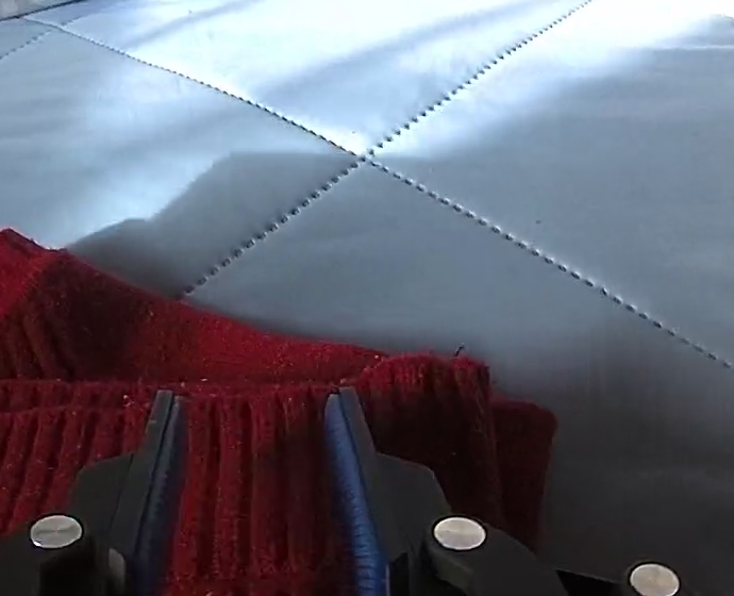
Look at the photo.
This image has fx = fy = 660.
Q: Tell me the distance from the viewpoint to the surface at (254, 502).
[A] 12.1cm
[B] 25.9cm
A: A
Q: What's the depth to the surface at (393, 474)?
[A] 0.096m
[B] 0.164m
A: A
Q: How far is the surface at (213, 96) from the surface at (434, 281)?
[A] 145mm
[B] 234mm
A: A
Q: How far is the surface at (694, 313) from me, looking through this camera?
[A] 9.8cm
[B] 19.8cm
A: B
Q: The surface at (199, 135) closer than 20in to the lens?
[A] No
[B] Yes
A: B
